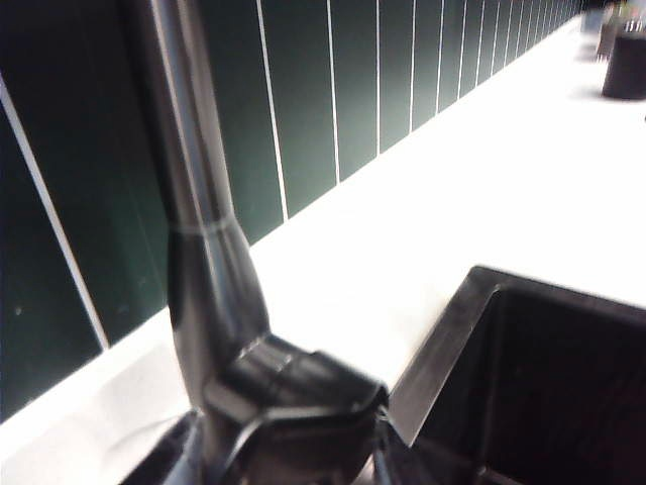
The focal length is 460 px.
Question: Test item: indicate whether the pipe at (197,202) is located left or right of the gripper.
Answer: Easy: left.

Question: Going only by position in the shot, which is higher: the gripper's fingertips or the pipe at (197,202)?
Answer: In the shot, the pipe at (197,202) appears higher than the gripper's fingertips.

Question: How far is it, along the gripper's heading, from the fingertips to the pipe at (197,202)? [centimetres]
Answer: 8 centimetres.

